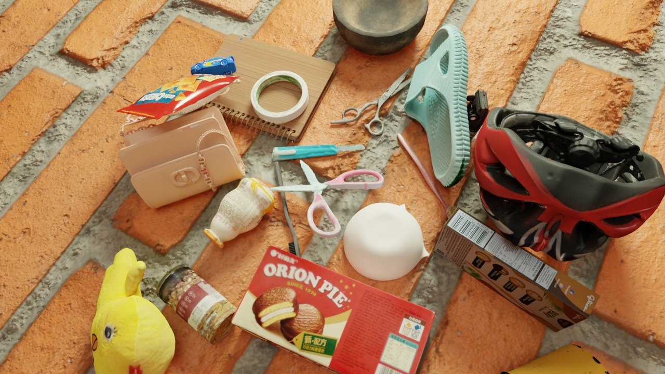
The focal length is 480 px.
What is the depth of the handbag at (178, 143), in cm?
75.7
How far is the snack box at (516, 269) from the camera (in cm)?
60.8
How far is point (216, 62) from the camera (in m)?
0.792
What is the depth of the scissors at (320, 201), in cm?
69.2
